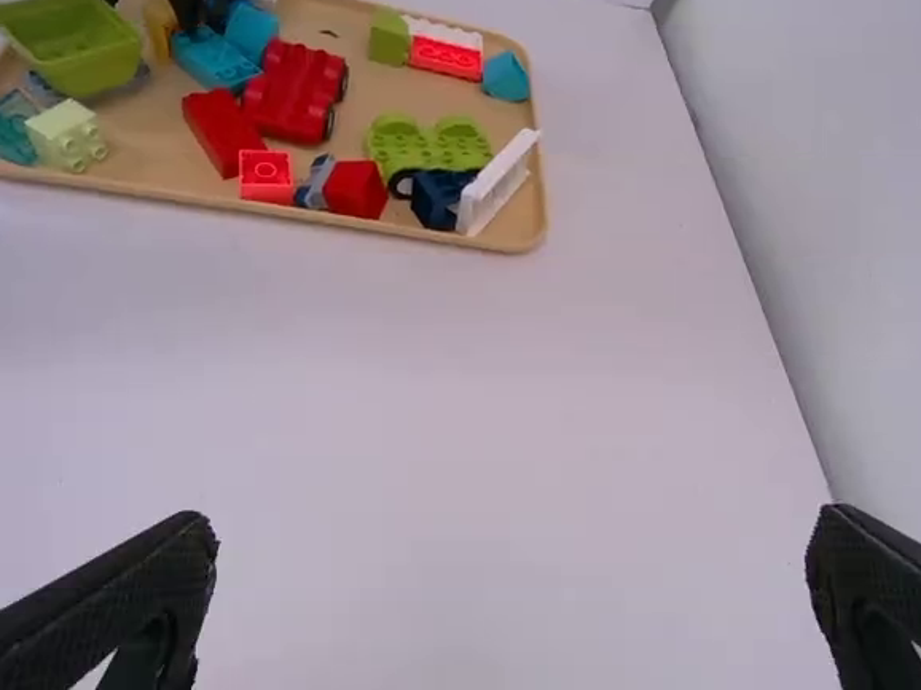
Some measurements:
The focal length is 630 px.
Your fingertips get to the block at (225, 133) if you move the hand 7.6 inches to the left, 0.0 inches up and 13.9 inches forward.
